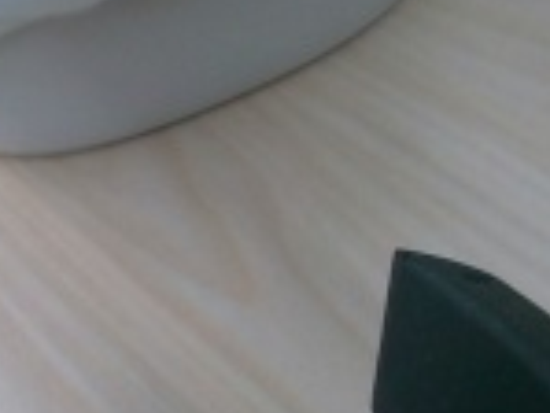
far object the spot at [116, 411] vs the spot at [481, 223]: The spot at [481, 223].
far object the spot at [186, 352] vs the spot at [378, 108]: The spot at [378, 108].
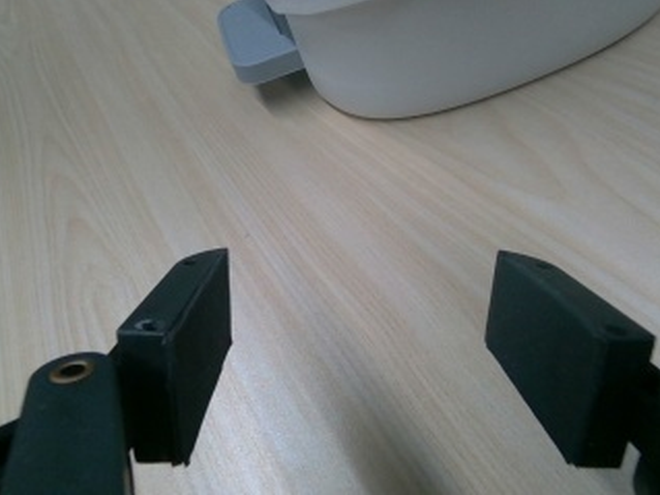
far object the spot at [619, 272] vs the spot at [257, 63]: The spot at [257, 63].
far object the spot at [121, 56] vs the spot at [315, 388]: The spot at [121, 56].
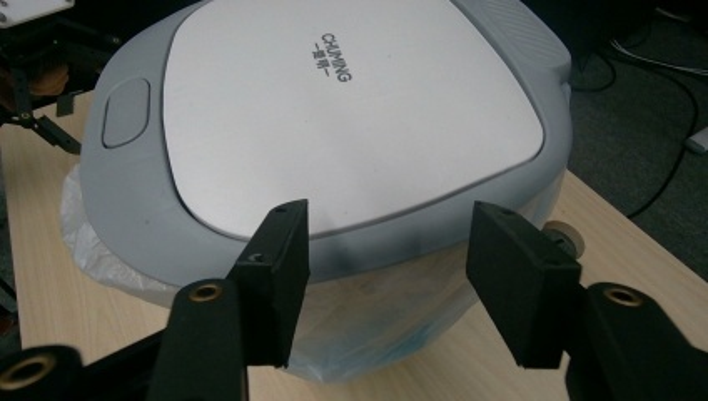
far object the spot at [151, 35] vs the spot at [368, 381]: The spot at [368, 381].
far object the spot at [476, 162] vs the spot at [511, 318]: The spot at [476, 162].
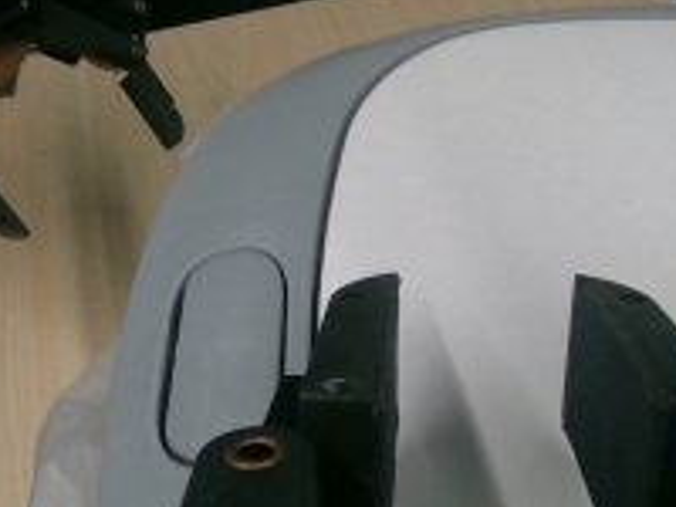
far object the spot at [309, 119] vs the spot at [116, 373]: The spot at [309, 119].
far object the spot at [424, 356] vs the spot at [491, 498]: The spot at [424, 356].
